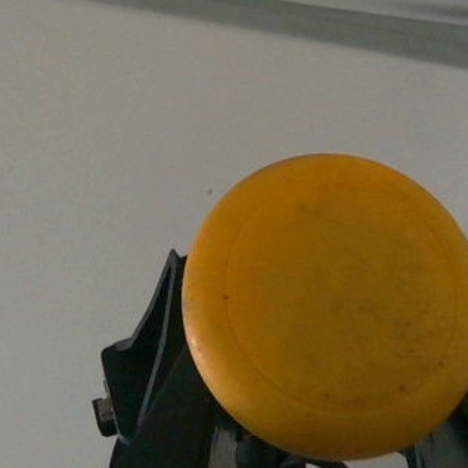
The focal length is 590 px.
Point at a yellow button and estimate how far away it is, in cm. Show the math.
Pixel: (334, 288)
Edges: (334, 155), (334, 458)
Span in pixels = 458 - 155 = 303 px
Real span ≈ 3.6 cm
Depth = focal length · real span / span in pixels = 590 · 3.6 / 303 = 7.0 cm
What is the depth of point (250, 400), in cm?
6.5
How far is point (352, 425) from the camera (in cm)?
6.4
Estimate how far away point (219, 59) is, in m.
0.820
